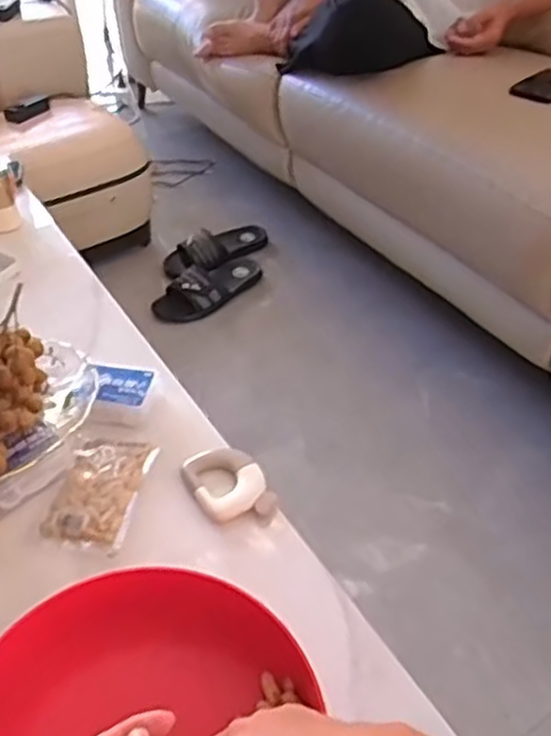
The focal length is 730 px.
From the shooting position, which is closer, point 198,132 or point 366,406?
point 366,406

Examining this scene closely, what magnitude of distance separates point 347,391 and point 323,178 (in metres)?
0.45

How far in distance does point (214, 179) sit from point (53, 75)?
483mm

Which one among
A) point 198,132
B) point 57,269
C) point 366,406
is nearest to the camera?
point 57,269

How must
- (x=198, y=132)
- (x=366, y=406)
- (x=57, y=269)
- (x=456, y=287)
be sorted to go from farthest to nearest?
(x=198, y=132) > (x=366, y=406) > (x=456, y=287) > (x=57, y=269)

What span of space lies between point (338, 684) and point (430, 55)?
1301 mm

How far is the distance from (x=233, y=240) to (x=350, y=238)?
0.878 feet

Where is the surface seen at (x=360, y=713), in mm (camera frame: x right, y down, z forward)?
(61, 252, 560)

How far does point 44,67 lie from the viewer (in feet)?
5.68

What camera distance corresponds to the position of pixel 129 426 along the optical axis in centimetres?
75.5

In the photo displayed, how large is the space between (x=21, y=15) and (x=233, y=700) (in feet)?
5.45

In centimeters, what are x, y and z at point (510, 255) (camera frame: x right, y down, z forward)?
(36.2, -17.5, 113.8)

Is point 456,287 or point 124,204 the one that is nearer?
point 456,287

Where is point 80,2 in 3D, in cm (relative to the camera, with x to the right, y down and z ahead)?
(-69.0, -129.4, 245.9)

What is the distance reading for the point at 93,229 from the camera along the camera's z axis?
1.56 meters

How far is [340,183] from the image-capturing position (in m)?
1.48

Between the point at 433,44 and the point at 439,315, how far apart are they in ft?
1.88

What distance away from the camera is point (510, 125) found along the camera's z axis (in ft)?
4.36

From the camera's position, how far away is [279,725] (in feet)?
1.43

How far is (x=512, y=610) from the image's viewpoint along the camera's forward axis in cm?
105.4

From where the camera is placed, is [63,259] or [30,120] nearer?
[63,259]

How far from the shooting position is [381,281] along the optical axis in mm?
1545

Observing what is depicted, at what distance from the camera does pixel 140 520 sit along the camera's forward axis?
669mm
